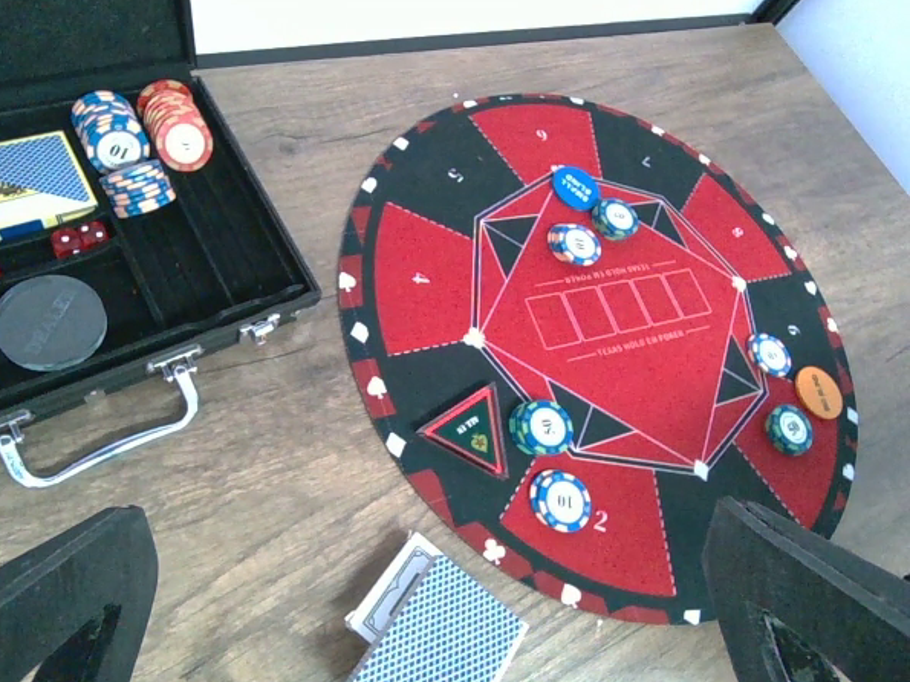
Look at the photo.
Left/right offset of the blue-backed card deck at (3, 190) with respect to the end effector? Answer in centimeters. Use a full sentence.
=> Measured sideways from the fingers, the position of the blue-backed card deck at (3, 190) is 26.8 centimeters to the left.
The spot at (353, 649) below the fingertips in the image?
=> Yes.
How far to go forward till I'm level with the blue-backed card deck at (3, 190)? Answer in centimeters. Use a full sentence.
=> Counting only the direction the gripper points, the blue-backed card deck at (3, 190) is ahead of the jaw tips by 30.3 centimeters.
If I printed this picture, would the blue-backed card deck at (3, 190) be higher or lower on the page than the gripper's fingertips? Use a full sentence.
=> In the picture, the blue-backed card deck at (3, 190) appears higher than the gripper's fingertips.
